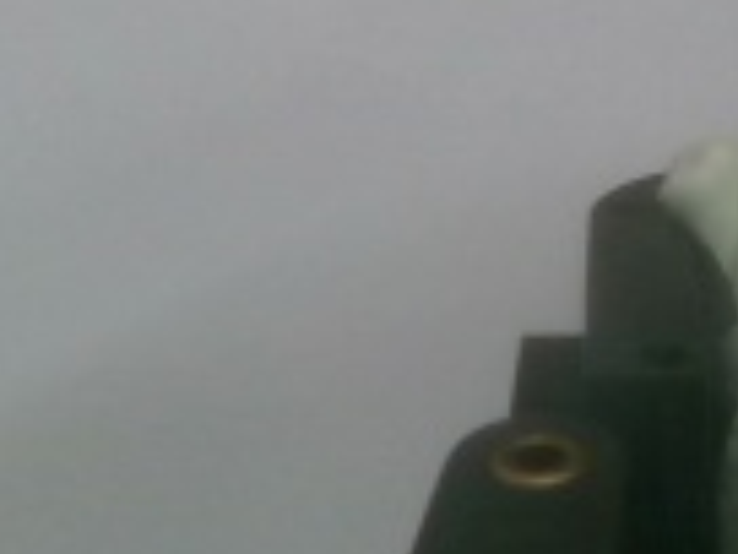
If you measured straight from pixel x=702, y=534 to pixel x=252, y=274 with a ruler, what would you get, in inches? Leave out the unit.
7.5
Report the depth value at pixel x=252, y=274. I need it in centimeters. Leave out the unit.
26.1
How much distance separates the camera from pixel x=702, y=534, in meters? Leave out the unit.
0.077
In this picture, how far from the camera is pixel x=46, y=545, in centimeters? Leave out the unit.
22.1
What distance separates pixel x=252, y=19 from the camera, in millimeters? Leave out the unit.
313
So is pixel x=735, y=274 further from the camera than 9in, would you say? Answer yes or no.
No
